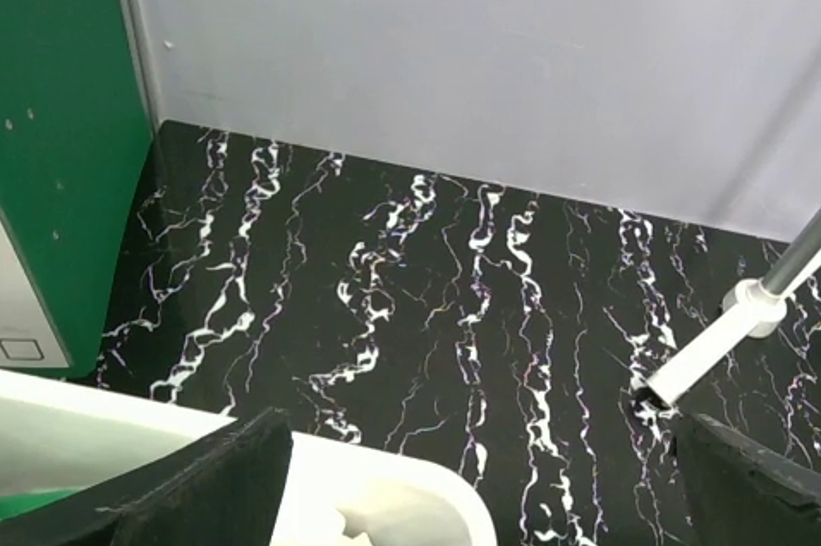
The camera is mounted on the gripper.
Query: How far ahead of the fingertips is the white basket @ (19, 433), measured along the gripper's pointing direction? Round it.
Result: 9 cm forward.
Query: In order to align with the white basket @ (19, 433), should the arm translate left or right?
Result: Hmm, left.
